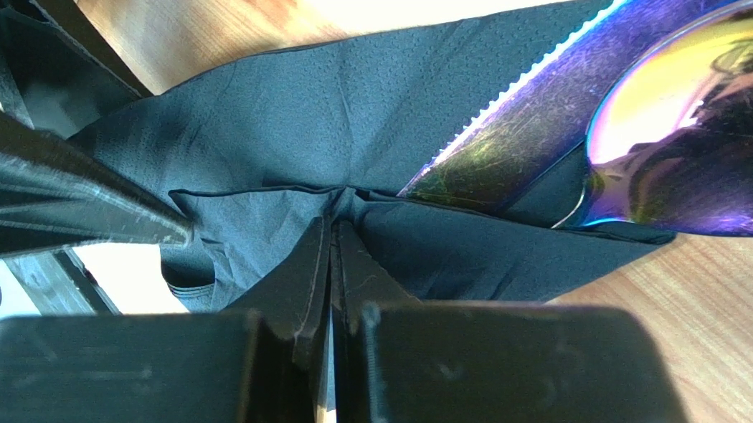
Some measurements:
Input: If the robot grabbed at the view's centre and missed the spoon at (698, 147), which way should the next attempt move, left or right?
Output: right
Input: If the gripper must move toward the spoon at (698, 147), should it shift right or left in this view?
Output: right
